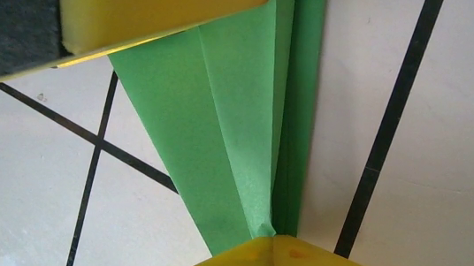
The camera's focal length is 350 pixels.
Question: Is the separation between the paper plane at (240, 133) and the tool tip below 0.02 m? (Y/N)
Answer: N

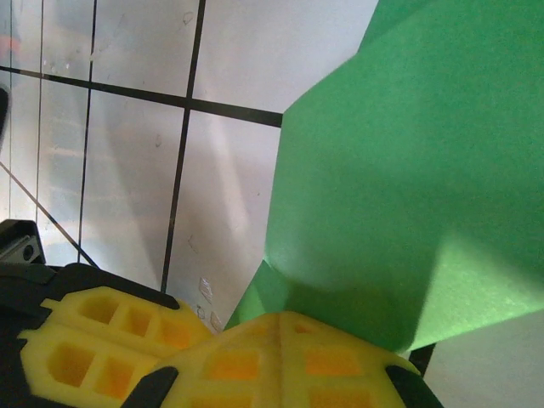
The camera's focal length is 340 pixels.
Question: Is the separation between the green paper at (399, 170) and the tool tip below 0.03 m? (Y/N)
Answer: N

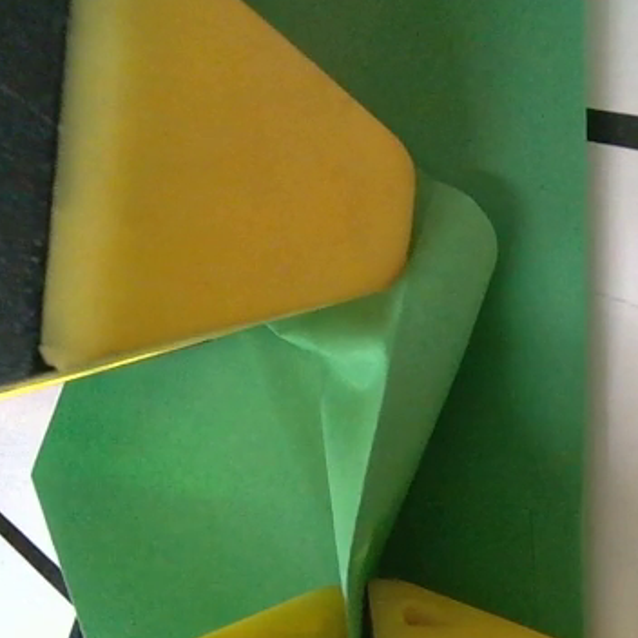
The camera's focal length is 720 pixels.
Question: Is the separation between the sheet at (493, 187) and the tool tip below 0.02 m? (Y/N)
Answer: N

